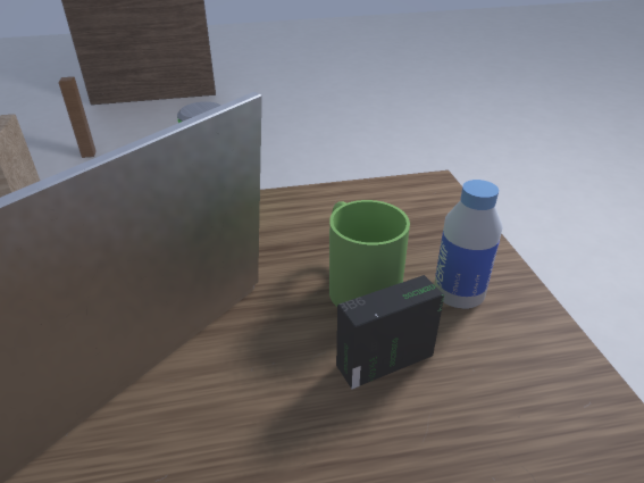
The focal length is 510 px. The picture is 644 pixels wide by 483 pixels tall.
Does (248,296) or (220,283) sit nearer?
(220,283)

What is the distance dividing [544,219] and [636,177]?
1.947ft

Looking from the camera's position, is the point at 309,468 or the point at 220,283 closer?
the point at 309,468

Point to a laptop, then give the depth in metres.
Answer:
(90, 286), 0.330 metres

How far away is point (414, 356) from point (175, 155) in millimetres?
251

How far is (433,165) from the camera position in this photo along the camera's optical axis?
7.602 ft

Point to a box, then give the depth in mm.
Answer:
(387,330), 393 mm

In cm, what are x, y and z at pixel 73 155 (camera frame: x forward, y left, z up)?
(241.9, 119.8, 41.6)

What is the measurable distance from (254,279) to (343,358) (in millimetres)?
134

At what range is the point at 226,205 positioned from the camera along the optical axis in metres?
0.41

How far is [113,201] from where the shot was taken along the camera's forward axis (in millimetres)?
312

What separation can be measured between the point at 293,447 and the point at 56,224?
0.23 m

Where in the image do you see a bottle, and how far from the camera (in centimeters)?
(469, 246), 44.9 centimeters

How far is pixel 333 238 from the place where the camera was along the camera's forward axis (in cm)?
45.3

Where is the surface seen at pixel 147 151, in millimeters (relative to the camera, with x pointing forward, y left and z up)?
(316, 109, 56)

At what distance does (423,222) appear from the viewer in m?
0.61

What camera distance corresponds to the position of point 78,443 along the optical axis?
0.38 meters

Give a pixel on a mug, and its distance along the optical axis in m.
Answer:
(366, 259), 0.441 m

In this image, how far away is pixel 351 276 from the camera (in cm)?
45.7

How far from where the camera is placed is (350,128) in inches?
103.99

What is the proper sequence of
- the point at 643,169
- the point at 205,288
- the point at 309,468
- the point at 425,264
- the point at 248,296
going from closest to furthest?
the point at 309,468
the point at 205,288
the point at 248,296
the point at 425,264
the point at 643,169
